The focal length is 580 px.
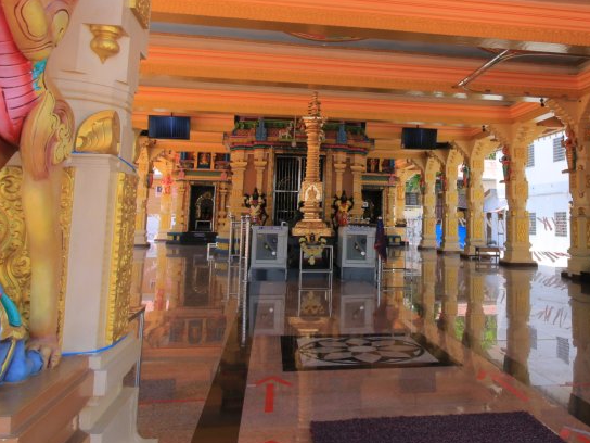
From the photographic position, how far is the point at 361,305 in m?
6.95

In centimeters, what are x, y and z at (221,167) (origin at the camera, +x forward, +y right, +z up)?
(2110, -244, 198)

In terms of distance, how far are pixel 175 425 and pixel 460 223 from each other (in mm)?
17455

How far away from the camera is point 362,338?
5.01m

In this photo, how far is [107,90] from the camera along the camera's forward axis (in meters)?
1.94

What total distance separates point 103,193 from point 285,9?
4.75 m

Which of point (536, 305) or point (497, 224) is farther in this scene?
point (497, 224)

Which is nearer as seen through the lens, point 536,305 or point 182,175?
point 536,305

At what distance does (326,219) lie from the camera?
13189 mm

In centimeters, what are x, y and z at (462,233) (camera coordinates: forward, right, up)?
(2046, 614, -44)

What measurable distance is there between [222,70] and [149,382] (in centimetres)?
594

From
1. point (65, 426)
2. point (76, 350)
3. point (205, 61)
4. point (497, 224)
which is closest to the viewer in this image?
point (65, 426)

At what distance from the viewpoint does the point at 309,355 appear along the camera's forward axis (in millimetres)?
4404

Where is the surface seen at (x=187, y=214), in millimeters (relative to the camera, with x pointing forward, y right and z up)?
(22996, -3892, 378)

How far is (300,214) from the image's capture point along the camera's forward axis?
14.3 metres

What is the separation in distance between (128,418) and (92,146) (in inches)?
36.5

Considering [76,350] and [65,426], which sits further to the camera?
[76,350]

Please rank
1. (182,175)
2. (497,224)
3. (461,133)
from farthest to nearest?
(182,175) > (497,224) > (461,133)

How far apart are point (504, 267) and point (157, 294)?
7281 millimetres

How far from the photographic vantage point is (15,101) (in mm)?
1621

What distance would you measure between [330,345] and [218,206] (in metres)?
16.9

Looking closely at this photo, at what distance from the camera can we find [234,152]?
1458cm

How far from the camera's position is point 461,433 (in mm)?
2698
